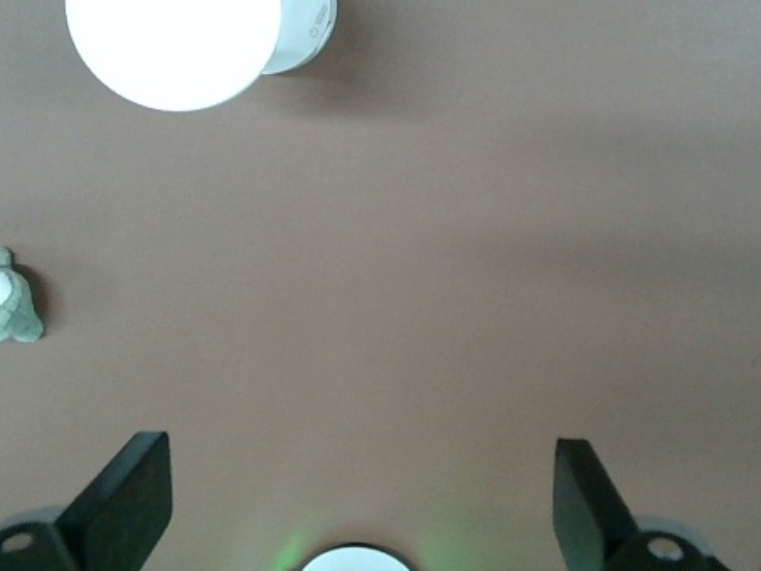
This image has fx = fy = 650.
**Question:** To point the jaws dead-on at the white lamp @ (191, 4), how much should they move horizontally and vertically in the gripper frame? [m] Roughly is fine. Just the number. Count right and down as positive.
**Answer:** [-0.11, -0.17]

**Question:** Along the gripper's pointing direction, how far is the fingertip plane from the white lamp @ (191, 4)? [m] Roughly is fine. Just the number.
**Answer:** 0.21

